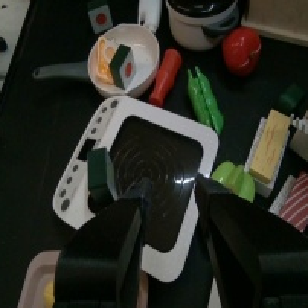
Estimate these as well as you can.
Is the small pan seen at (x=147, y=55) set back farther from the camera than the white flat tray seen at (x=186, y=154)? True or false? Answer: True
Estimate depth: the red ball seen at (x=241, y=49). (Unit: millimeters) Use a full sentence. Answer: The estimated depth of the red ball seen at (x=241, y=49) from the camera is 359mm.
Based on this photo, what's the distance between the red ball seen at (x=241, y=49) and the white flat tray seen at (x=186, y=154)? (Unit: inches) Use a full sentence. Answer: The straight-line distance between the red ball seen at (x=241, y=49) and the white flat tray seen at (x=186, y=154) is 6.1in.
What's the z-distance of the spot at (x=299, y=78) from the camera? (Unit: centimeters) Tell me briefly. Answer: The depth of the spot at (x=299, y=78) is 38.2cm.
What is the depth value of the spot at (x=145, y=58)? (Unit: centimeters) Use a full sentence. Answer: The spot at (x=145, y=58) has a depth from the camera of 42.2cm.
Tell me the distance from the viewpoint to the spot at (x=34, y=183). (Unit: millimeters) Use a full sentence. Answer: The camera sees the spot at (x=34, y=183) at a depth of 357mm.
